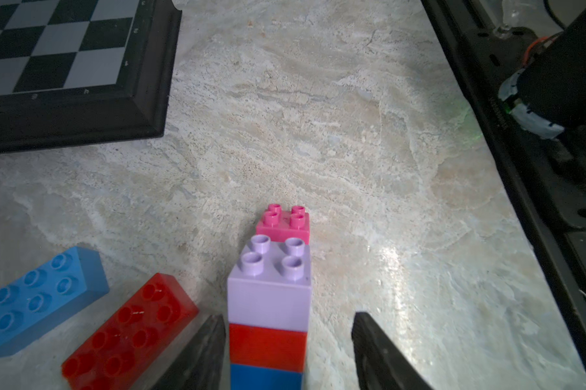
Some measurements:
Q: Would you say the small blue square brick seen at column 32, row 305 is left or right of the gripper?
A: left
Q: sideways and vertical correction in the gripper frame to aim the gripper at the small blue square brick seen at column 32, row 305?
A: left: 5.9 inches, down: 0.8 inches
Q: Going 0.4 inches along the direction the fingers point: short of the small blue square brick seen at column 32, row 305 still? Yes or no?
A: yes
